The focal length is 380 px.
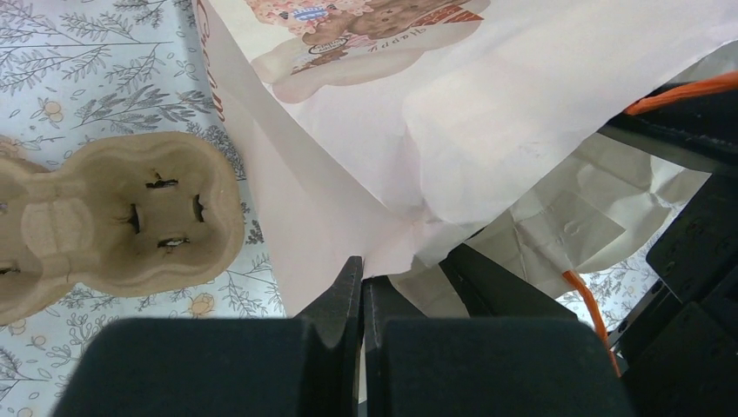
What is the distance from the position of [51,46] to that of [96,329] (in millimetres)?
225

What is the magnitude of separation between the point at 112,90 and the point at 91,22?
0.056 m

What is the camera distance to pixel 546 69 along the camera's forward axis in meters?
0.115

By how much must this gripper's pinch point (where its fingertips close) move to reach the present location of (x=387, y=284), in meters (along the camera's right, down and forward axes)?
(0.007, 0.002, -0.039)

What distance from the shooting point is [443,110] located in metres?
0.114

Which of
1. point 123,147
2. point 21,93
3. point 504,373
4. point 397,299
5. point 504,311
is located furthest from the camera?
point 21,93

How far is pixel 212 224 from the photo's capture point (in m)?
0.274

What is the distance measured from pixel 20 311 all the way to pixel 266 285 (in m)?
0.162

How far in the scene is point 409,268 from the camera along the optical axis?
10.8 centimetres

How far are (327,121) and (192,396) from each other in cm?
11.3

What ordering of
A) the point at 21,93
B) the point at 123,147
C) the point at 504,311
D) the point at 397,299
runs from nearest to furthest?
the point at 397,299 < the point at 504,311 < the point at 123,147 < the point at 21,93

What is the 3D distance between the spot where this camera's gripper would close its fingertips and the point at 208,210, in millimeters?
164

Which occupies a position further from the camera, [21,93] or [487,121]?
[21,93]

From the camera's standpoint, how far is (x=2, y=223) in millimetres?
253

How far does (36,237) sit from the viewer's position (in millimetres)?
227

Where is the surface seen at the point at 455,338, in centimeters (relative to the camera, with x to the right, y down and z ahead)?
(0.8, 1.1, 3.3)

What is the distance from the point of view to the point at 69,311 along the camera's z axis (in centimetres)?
29.0

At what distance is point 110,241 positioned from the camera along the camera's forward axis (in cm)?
25.2

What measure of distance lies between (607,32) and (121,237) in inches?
11.79

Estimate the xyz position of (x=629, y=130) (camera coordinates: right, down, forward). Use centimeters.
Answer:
(7.7, -2.4, 11.0)

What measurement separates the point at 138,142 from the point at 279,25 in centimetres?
12.6

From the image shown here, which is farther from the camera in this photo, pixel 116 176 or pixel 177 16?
pixel 177 16

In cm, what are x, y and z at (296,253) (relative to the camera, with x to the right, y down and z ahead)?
(-3.4, 1.9, 17.3)

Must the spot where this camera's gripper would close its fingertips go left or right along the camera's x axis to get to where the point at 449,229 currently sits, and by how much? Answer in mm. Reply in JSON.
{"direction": "right", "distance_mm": 24}

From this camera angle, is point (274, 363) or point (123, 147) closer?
point (274, 363)

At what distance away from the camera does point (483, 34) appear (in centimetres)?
13.3

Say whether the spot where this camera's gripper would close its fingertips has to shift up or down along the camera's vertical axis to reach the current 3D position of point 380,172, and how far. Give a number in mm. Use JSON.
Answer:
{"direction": "up", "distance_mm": 31}
